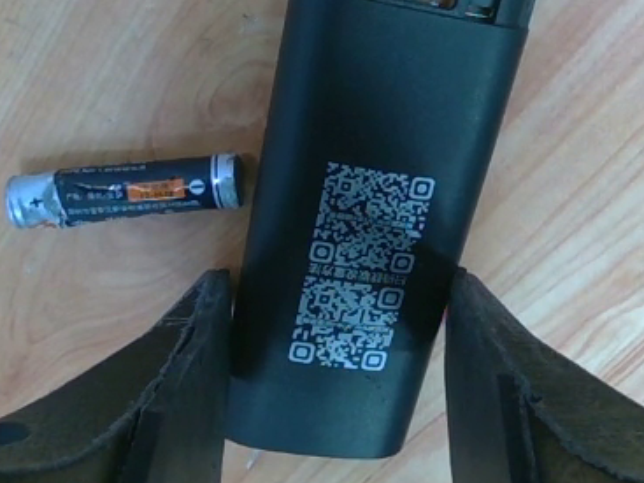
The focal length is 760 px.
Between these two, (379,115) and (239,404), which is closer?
(379,115)

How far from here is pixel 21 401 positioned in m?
0.167

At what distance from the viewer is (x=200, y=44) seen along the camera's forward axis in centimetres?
13.2

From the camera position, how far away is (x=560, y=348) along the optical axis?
16.0 cm

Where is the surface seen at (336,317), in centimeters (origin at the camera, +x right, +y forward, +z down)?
(0.3, 13.8, 1.3)

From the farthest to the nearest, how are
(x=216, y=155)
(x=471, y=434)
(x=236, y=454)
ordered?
1. (x=236, y=454)
2. (x=216, y=155)
3. (x=471, y=434)

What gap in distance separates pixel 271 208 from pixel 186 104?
0.084 feet

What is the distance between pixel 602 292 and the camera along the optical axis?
15.4cm

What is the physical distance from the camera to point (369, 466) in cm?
17.4

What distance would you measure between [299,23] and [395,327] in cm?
5.7

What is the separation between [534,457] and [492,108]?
0.064 meters

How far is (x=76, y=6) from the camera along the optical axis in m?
0.130

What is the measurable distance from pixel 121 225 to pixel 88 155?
1.5 centimetres

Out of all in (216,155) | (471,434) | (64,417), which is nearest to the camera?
(64,417)

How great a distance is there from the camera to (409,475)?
175 mm

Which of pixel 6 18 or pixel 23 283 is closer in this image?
pixel 6 18

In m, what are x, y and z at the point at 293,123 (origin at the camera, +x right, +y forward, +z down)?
(-0.004, 0.123, -0.019)

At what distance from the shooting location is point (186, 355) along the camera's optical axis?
102mm

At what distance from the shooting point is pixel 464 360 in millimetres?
123

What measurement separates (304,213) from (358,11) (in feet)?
0.114

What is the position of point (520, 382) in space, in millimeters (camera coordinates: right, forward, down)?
(24, 92, 17)

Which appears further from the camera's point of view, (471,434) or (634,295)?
(634,295)
